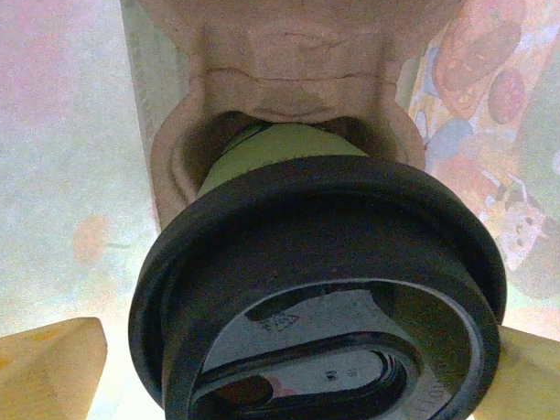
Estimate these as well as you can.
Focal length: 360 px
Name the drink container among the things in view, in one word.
Cup

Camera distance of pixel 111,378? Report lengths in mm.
The camera depth at pixel 111,378 is 297 millimetres.

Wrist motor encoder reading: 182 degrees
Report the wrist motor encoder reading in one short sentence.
The wrist motor encoder reads 182 degrees.

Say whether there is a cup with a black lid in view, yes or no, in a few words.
Yes, there is.

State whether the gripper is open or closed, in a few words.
The gripper is open.

